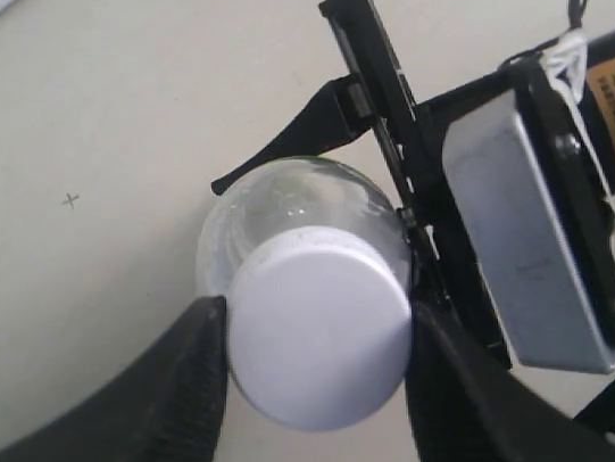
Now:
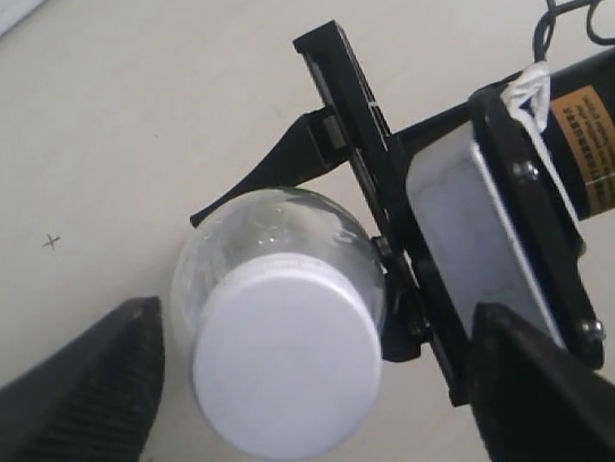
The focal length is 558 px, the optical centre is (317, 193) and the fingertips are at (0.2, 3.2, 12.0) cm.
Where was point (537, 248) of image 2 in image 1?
[575, 224]
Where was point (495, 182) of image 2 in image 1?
[536, 155]
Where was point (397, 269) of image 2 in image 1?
[418, 241]
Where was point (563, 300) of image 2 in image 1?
[598, 278]
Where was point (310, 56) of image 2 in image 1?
[336, 20]
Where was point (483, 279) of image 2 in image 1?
[518, 254]
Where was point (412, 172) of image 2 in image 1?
[447, 143]
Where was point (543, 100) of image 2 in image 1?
[580, 70]
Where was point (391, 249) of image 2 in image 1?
[416, 221]
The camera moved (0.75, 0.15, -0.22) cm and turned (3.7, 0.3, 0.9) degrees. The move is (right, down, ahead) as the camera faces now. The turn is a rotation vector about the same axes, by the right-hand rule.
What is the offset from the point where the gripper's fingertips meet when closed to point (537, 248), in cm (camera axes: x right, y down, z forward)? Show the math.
Match in image 1: (575, 224)
Lens distortion: small
With the camera's turn undone = (575, 224) rotated by (-3.7, -0.3, -0.9) degrees = (574, 256)
Parallax in x = 574 - 537 = 37 px
Pixels from centre = 574 - 317 = 257 px
Depth = (focal length × move right - pixels from centre × move ahead) / parallax = (558 × 0.75 - 257 × (-0.22)) / 37 = (418.5 - (-56.54)) / 37 = 475.04 / 37 = 12.8 cm
Right of the camera = (x - centre x) × depth / focal length = (537 - 317) × 12.8 / 558 = 5.0 cm
Down from the camera = (y - centre y) × depth / focal length = (248 - 193) × 12.8 / 558 = 1.3 cm
Offset = (right, down, depth) - fingertips = (5.0, 1.3, 12.8) - (0.2, 3.2, 12.0) = (4.8, -1.9, 0.8) cm
Would the fingertips close on that exact spot? maybe
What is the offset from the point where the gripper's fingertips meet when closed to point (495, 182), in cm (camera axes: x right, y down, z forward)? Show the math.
Match in image 1: (536, 155)
Lens distortion: small
With the camera's turn undone = (536, 155) rotated by (-3.7, -0.3, -0.9) degrees = (532, 188)
Parallax in x = 532 - 495 = 37 px
Pixels from centre = 532 - 317 = 215 px
Depth = (focal length × move right - pixels from centre × move ahead) / parallax = (558 × 0.75 - 215 × (-0.22)) / 37 = (418.5 - (-47.3)) / 37 = 465.8 / 37 = 12.6 cm
Right of the camera = (x - centre x) × depth / focal length = (495 - 317) × 12.6 / 558 = 4.0 cm
Down from the camera = (y - centre y) × depth / focal length = (182 - 193) × 12.6 / 558 = -0.2 cm
Offset = (right, down, depth) - fingertips = (4.0, -0.2, 12.6) - (0.2, 3.2, 12.0) = (3.8, -3.4, 0.6) cm
Would the fingertips close on that exact spot? no
